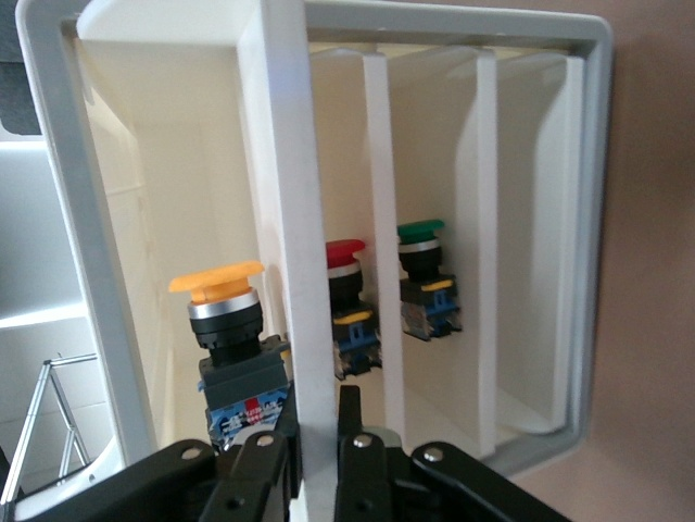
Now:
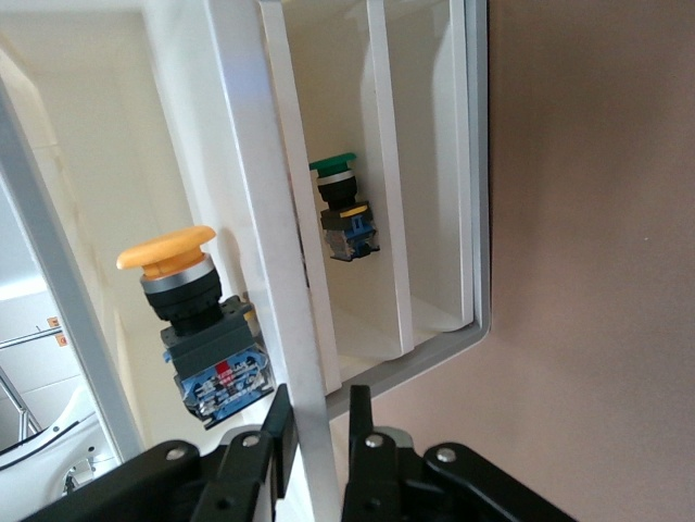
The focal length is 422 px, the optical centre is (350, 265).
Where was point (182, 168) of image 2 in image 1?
[258, 223]
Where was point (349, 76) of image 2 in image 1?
[446, 139]
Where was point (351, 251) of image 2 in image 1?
[430, 329]
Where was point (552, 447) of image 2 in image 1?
out of view
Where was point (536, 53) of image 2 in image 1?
[675, 124]
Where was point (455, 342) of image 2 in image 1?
[543, 448]
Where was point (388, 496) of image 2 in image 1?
on the gripper
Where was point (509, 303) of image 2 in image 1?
[616, 411]
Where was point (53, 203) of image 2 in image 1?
[120, 258]
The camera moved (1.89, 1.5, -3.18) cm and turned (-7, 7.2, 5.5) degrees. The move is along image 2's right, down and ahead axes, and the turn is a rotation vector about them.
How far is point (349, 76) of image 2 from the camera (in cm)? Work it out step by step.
Match in image 1: (446, 139)
Lens distortion: small
Corrected for the turn = (446, 139) rotated by (7, -7.2, -5.5) degrees = (379, 77)
Parallax in x = 379 - 349 = 30 px
Pixels from centre = 379 - 350 = 29 px
Depth = (focal length · move right - pixels from centre · move ahead) / parallax = (422 · 1.89 - 29 · (-3.18)) / 30 = (797.58 - (-92.22)) / 30 = 889.8 / 30 = 29.7 cm
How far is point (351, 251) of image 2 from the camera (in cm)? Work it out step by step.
Match in image 1: (430, 329)
Lens distortion: small
Corrected for the turn = (430, 329) rotated by (7, -7.2, -5.5) degrees = (379, 271)
Parallax in x = 379 - 351 = 28 px
Pixels from centre = 379 - 350 = 29 px
Depth = (focal length · move right - pixels from centre · move ahead) / parallax = (422 · 1.89 - 29 · (-3.18)) / 28 = (797.58 - (-92.22)) / 28 = 889.8 / 28 = 31.8 cm
